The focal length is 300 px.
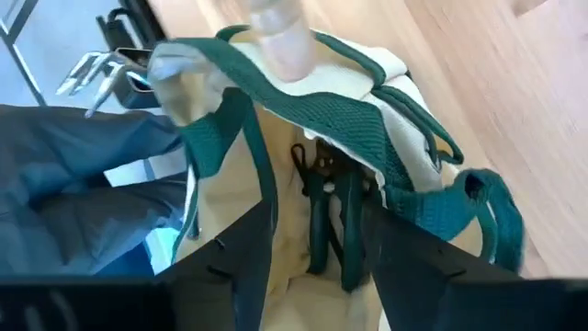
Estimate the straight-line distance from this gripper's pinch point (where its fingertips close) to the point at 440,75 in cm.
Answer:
14.7

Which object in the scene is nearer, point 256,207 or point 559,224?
point 256,207

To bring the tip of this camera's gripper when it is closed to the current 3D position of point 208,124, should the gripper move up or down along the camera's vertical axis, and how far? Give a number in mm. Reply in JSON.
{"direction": "up", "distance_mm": 35}

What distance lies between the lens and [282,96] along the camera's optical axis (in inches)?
3.93

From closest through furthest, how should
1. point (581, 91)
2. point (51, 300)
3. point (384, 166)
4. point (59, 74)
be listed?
point (51, 300), point (384, 166), point (581, 91), point (59, 74)

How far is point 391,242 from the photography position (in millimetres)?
82

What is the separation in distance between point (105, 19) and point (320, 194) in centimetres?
25.2

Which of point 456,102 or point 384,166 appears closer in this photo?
point 384,166

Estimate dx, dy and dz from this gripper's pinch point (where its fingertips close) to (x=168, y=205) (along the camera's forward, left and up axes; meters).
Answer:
(0.806, 0.393, -0.110)

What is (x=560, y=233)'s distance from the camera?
19.0cm

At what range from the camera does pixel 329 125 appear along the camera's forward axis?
0.310 ft

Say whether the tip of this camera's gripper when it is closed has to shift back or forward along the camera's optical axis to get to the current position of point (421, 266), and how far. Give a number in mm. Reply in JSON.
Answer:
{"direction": "back", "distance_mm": 42}

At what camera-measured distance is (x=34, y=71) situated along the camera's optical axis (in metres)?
1.749

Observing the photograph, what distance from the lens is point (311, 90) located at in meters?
0.101

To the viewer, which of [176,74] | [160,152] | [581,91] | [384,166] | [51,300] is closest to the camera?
[51,300]

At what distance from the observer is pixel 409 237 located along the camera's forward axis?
75 millimetres

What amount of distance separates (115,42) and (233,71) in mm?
213

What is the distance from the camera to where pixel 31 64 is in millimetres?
1748

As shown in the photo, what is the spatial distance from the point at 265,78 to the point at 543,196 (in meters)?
0.198

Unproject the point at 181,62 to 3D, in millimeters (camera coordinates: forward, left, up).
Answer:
(116, 43, 39)

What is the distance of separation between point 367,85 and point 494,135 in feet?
0.436

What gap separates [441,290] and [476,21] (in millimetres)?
188

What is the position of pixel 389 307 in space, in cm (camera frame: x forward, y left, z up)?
(8.5, -2.8, -4.1)

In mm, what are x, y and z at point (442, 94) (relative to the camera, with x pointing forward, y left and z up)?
(200, -101, 47)

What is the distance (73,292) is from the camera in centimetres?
3.4

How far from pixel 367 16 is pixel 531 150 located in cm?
13.9
